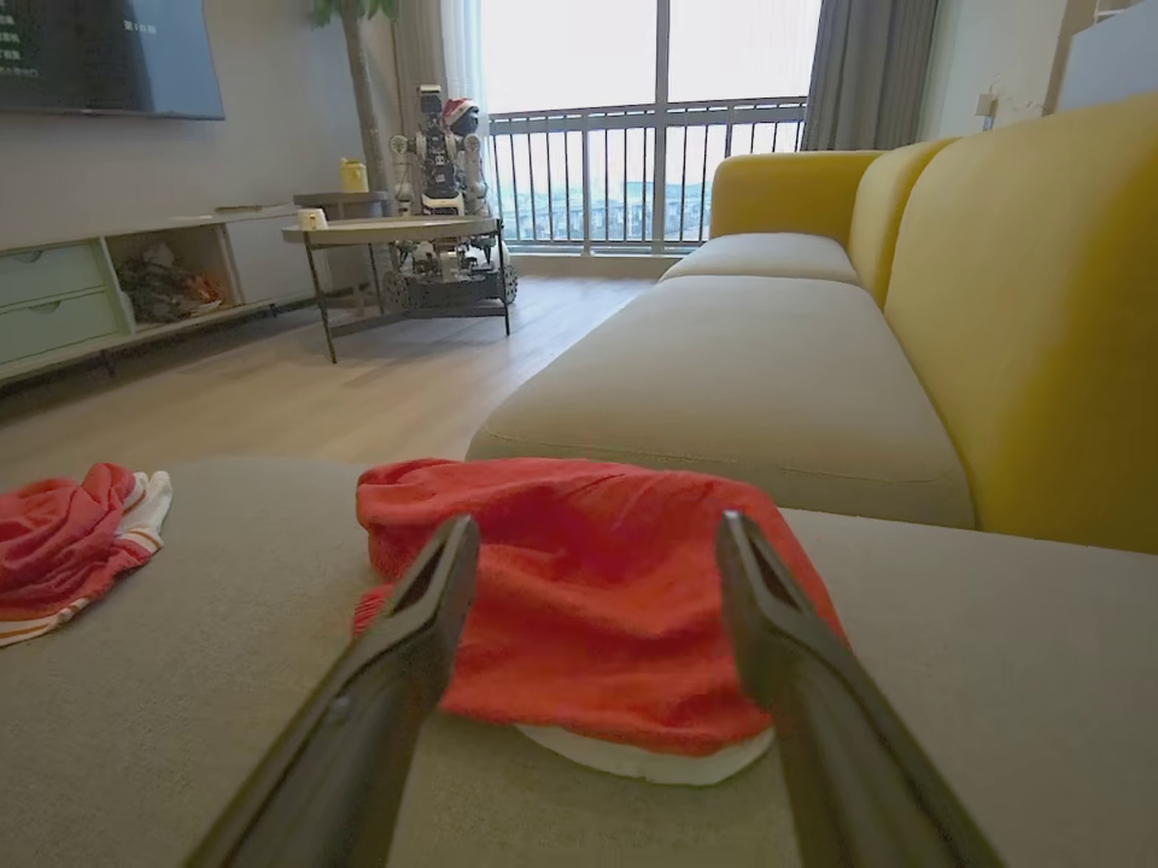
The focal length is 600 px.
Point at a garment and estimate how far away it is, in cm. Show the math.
Location: (586, 603)
Endpoints: (575, 763), (612, 463)
Size in pixels = √((612 − 575)² + (763 − 463)²) = 302 px
Physical size ≈ 12.9 cm
Distance = focal length × physical size / size in pixels = 600 × 12.9 / 302 = 25.6 cm
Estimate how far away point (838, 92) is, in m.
2.771
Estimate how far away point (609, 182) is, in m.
3.347
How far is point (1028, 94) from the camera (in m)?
1.388
